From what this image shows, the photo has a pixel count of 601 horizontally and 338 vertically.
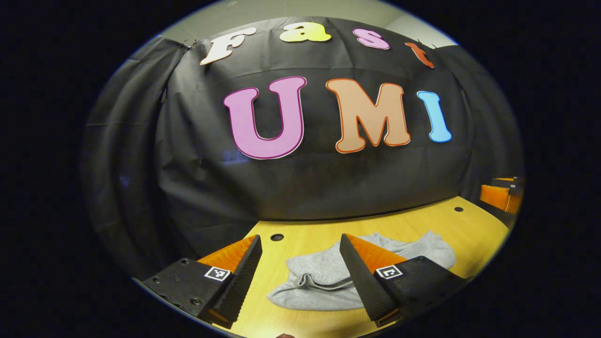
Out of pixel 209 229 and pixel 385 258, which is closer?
pixel 385 258

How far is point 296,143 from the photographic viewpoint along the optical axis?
1.596 feet

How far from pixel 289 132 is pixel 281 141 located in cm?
4.4

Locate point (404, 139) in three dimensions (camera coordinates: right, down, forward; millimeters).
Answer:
(393, -136, 454)

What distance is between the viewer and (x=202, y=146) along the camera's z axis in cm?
49.4

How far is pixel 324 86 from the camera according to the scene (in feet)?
1.442

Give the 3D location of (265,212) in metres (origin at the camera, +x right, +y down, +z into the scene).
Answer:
(-0.141, 0.195, 0.583)

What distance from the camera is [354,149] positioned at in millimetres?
487

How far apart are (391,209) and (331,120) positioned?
0.495 metres

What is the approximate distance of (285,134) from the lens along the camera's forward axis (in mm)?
478

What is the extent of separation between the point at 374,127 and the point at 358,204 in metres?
0.334

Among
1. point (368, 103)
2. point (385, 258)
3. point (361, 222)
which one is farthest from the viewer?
point (361, 222)

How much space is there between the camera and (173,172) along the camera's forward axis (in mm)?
470

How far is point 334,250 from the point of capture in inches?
16.01

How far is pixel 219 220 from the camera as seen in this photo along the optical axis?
560 mm

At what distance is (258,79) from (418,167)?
73.2cm
